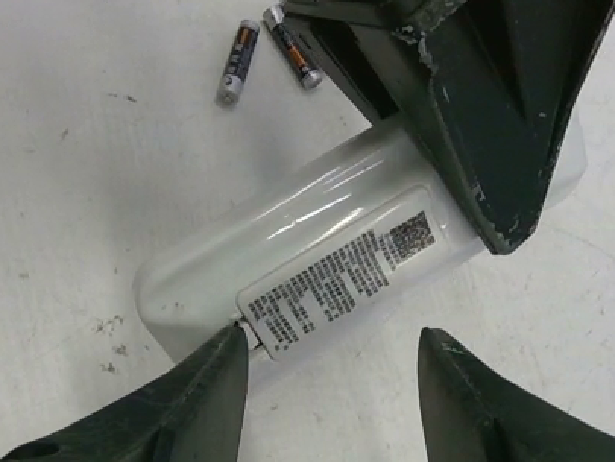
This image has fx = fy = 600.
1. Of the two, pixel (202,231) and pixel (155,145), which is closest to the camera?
pixel (202,231)
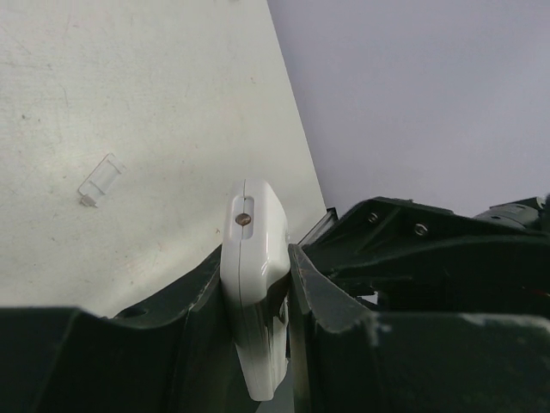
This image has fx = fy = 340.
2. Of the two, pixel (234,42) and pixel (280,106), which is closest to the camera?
pixel (234,42)
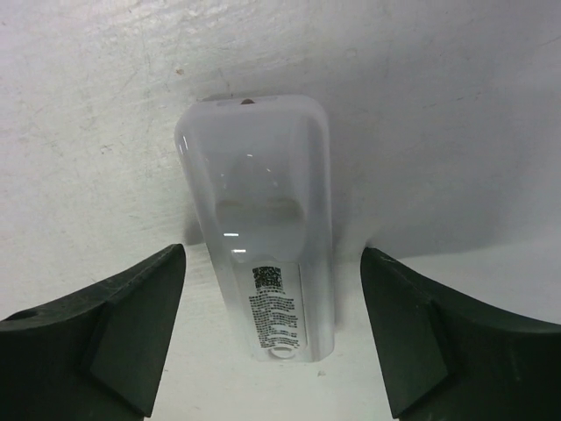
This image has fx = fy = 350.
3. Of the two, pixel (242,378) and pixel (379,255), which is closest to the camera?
pixel (379,255)
